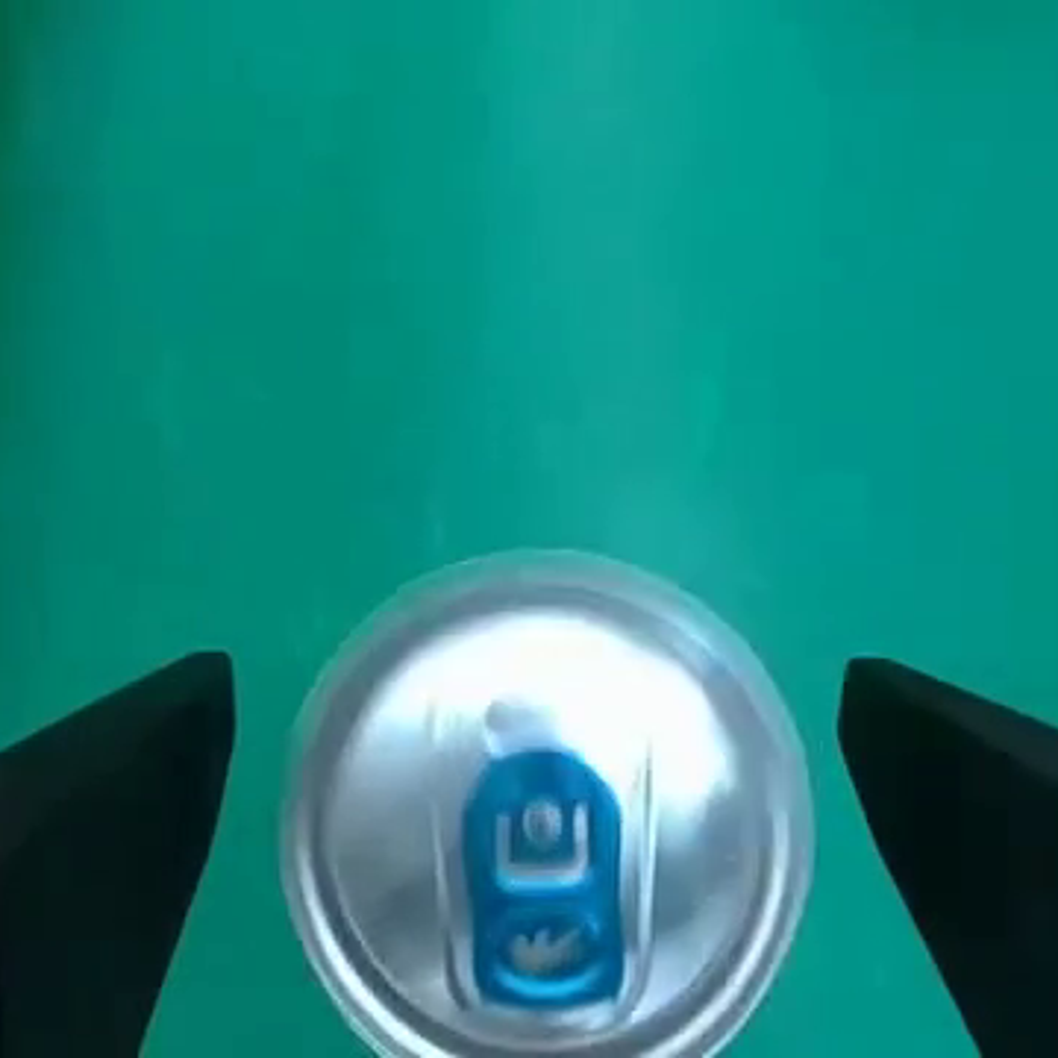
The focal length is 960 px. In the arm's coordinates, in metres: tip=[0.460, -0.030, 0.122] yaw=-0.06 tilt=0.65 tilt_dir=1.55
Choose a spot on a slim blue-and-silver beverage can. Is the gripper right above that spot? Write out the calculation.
Slim blue-and-silver beverage can: pixel (548, 800)
Where the gripper would land: (548, 698)
Offset right in the picture ≈ -0.001 m
Offset up in the picture ≈ -0.012 m
Picture right, in the arm's axes = (cos(yaw), sin(yaw)) = (cos(-0.06), sin(-0.06)) = (0.998, -0.060)
Picture up, in the arm's axes = (-sin(yaw), cos(yaw)) = (0.060, 0.998)
Move = offset right × picture right + offset up × picture up = -0.001 × (0.998, -0.060) + (-0.012) × (0.060, 0.998) = (-0.002, -0.012) m
New position = tip + move = (0.460, -0.030) + (-0.002, -0.012) = (0.458, -0.042) m
Length of the move = √((-0.002)² + (-0.012)²) = 0.012 m
Lined up (within 0.02 m)? 0.012 < 0.02, so yes
